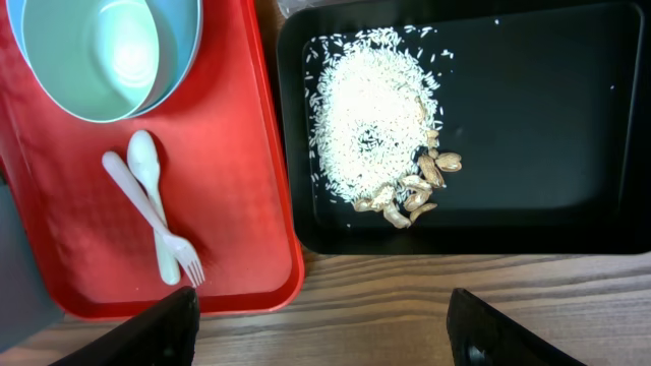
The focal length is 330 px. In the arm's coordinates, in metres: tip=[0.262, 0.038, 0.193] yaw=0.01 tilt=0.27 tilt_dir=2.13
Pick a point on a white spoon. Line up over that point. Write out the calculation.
White spoon: at (140, 153)
Where the gripper would land: (356, 178)
Error right in the image ≈ -0.205 m
Error up in the image ≈ 0.018 m
Image right, in the arm's axes = (cos(yaw), sin(yaw)) = (cos(0.01), sin(0.01)) = (1.000, 0.010)
Image up, in the arm's axes = (-sin(yaw), cos(yaw)) = (-0.010, 1.000)
Move = error right × image right + error up × image up = -0.205 × (1.000, 0.010) + 0.018 × (-0.010, 1.000) = (-0.205, 0.016) m
Target = tip + move = (0.262, 0.038) + (-0.205, 0.016) = (0.057, 0.054) m
Length of the move = √((-0.205)² + 0.016²) = 0.206 m
Lined up before moving (within 0.02 m)? 0.206 ≥ 0.02, so no
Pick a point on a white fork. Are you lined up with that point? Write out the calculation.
White fork: at (181, 249)
Where the gripper would land: (356, 178)
Error right in the image ≈ -0.170 m
Error up in the image ≈ -0.077 m
Image right, in the arm's axes = (cos(yaw), sin(yaw)) = (cos(0.01), sin(0.01)) = (1.000, 0.010)
Image up, in the arm's axes = (-sin(yaw), cos(yaw)) = (-0.010, 1.000)
Move = error right × image right + error up × image up = -0.170 × (1.000, 0.010) + (-0.077) × (-0.010, 1.000) = (-0.169, -0.079) m
Target = tip + move = (0.262, 0.038) + (-0.169, -0.079) = (0.093, -0.041) m
Length of the move = √((-0.169)² + (-0.079)²) = 0.187 m
Lined up (within 0.02 m)? 0.187 ≥ 0.02, so no
